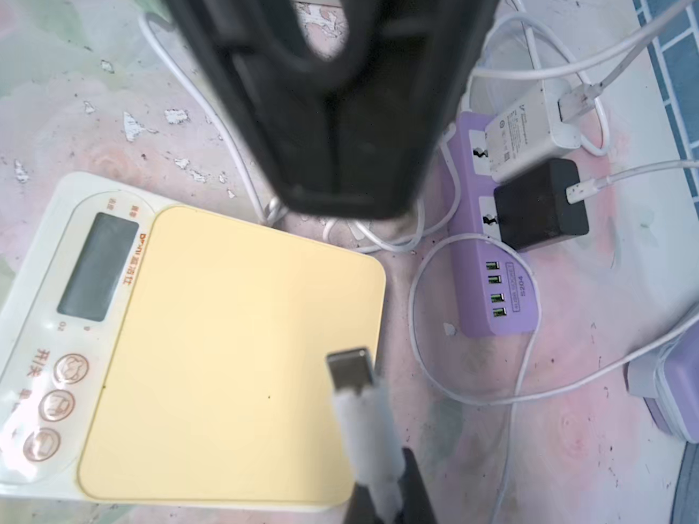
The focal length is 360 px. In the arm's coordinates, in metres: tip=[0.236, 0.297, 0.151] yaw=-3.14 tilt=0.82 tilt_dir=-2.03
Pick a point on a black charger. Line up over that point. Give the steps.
Black charger: at (542, 204)
Spot straight below the gripper: (292, 410)
Gap right in the picture ≈ 0.144 m
Gap up in the picture ≈ 0.116 m
Picture right, in the arm's axes = (cos(yaw), sin(yaw)) = (cos(-3.14), sin(-3.14)) = (-1.000, -0.002)
Picture up, in the arm's axes = (-sin(yaw), cos(yaw)) = (0.002, -1.000)
Move = gap right · picture right + gap up · picture up = 0.144 · (-1.000, -0.002) + 0.116 · (0.002, -1.000) = (-0.144, -0.116) m
Target = tip + move = (0.236, 0.297) + (-0.144, -0.116) = (0.092, 0.181) m
Distance to move = √((-0.144)² + (-0.116)²) = 0.185 m
Lined up already (within 0.02 m)? 0.185 ≥ 0.02, so no
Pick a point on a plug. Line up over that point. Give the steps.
Plug: at (349, 367)
Spot straight below the gripper: (292, 410)
Gap right in the picture ≈ -0.014 m (as if seen from straight overhead; perspective puts the point's pixel right of the landing spot)
Gap up in the picture ≈ 0.023 m
Picture right, in the arm's axes = (cos(yaw), sin(yaw)) = (cos(-3.14), sin(-3.14)) = (-1.000, -0.002)
Picture up, in the arm's axes = (-sin(yaw), cos(yaw)) = (0.002, -1.000)
Move = gap right · picture right + gap up · picture up = -0.014 · (-1.000, -0.002) + 0.023 · (0.002, -1.000) = (0.014, -0.023) m
Target = tip + move = (0.236, 0.297) + (0.014, -0.023) = (0.250, 0.274) m
Distance to move = √(0.014² + (-0.023)²) = 0.027 m
Lined up already (within 0.02 m)? 0.027 ≥ 0.02, so no
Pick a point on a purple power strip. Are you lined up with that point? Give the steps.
Purple power strip: at (494, 282)
Spot straight below the gripper: (292, 410)
Gap right in the picture ≈ 0.142 m
Gap up in the picture ≈ 0.076 m
Picture right, in the arm's axes = (cos(yaw), sin(yaw)) = (cos(-3.14), sin(-3.14)) = (-1.000, -0.002)
Picture up, in the arm's axes = (-sin(yaw), cos(yaw)) = (0.002, -1.000)
Move = gap right · picture right + gap up · picture up = 0.142 · (-1.000, -0.002) + 0.076 · (0.002, -1.000) = (-0.142, -0.076) m
Target = tip + move = (0.236, 0.297) + (-0.142, -0.076) = (0.094, 0.221) m
Distance to move = √((-0.142)² + (-0.076)²) = 0.161 m
Lined up (within 0.02 m)? 0.161 ≥ 0.02, so no
